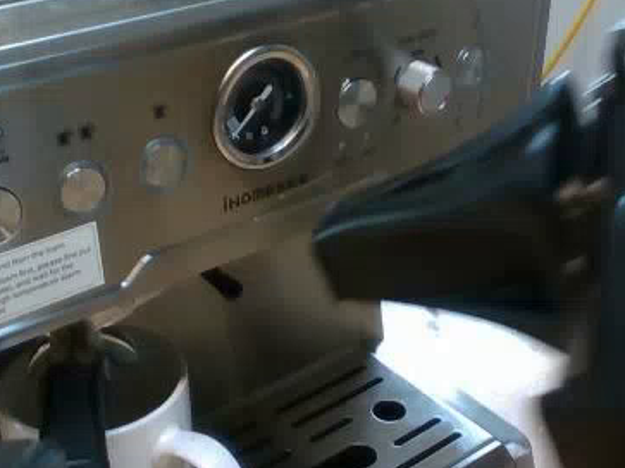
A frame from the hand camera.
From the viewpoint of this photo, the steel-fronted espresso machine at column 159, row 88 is 33.7 cm away.
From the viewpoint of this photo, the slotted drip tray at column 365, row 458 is 54.2 cm away.
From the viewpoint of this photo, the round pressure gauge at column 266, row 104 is 37.1 cm away.
